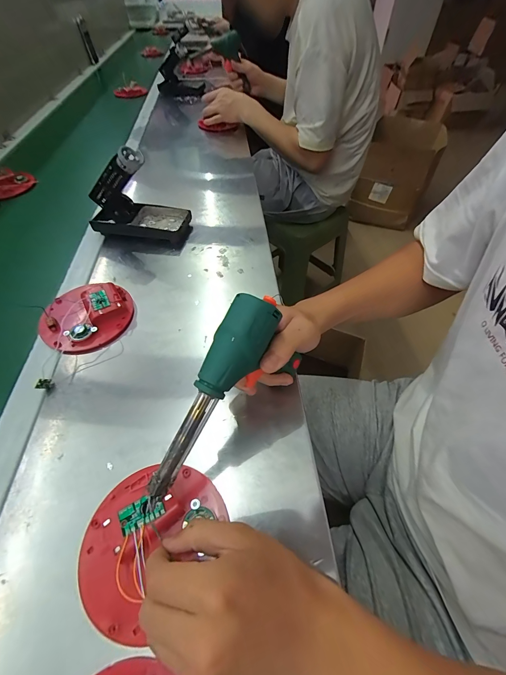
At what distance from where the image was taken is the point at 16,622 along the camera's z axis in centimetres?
22.5

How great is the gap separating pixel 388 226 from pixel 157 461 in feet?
6.631

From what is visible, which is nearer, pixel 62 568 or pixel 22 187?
pixel 62 568

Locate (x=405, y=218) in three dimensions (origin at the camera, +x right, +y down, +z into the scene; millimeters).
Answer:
(977, -763, 1846)

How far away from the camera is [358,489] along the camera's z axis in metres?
0.445

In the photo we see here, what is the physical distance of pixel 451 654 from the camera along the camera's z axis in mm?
287

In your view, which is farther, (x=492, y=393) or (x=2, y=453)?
(x=2, y=453)

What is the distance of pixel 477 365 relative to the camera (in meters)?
0.252

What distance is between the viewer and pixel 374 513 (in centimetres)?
40.9

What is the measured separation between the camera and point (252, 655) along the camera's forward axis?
168mm

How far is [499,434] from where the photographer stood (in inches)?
8.44

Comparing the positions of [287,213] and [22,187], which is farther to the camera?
[287,213]

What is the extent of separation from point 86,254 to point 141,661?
0.530 m

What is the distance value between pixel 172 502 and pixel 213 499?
0.038 meters

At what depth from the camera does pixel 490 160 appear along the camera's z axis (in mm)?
286

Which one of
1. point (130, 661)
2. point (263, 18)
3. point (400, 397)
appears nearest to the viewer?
point (130, 661)

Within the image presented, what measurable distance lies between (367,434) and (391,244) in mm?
1770

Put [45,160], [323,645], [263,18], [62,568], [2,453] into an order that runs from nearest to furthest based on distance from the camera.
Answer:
[323,645] → [62,568] → [2,453] → [263,18] → [45,160]

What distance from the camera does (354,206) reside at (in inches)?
70.09

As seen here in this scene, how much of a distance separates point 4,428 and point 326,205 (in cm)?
102.1

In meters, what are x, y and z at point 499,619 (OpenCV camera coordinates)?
(0.219, 0.251, 0.257)

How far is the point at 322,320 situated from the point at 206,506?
0.729 ft

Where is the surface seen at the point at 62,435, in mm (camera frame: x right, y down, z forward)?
(-203, 105, 311)
